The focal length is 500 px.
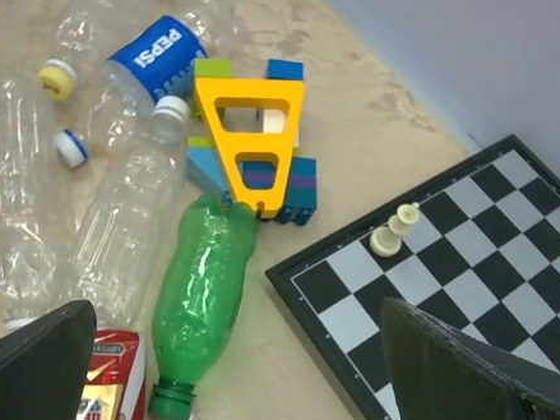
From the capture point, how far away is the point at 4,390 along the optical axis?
0.290ft

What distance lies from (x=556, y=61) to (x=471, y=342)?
0.452 meters

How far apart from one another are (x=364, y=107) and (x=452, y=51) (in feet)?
0.367

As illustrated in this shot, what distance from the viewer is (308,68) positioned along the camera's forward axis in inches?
21.80

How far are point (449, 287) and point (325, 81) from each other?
25.4cm

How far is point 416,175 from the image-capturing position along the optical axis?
1.658ft

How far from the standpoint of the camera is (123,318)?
328 mm

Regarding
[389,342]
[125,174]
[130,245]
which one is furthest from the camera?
[125,174]

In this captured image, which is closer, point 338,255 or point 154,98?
point 338,255

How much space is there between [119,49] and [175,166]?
0.489 feet

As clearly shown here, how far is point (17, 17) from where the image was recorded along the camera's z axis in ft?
1.681

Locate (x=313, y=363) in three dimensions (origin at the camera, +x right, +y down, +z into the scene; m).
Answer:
(0.026, 0.119, 0.385)

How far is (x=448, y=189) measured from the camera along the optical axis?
478mm

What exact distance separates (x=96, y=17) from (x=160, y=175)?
0.179 meters

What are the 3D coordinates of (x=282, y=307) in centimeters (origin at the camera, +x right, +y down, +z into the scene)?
(0.2, 7.9, 40.4)

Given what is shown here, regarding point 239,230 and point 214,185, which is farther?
point 214,185

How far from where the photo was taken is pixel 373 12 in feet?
1.999

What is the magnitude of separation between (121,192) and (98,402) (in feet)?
0.508

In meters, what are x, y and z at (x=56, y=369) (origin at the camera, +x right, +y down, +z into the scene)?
(-0.054, 0.038, 0.114)

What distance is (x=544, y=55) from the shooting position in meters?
0.484

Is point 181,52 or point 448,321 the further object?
point 181,52

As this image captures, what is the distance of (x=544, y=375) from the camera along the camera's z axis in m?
0.088

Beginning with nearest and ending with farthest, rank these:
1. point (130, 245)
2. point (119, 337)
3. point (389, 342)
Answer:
point (389, 342) < point (119, 337) < point (130, 245)
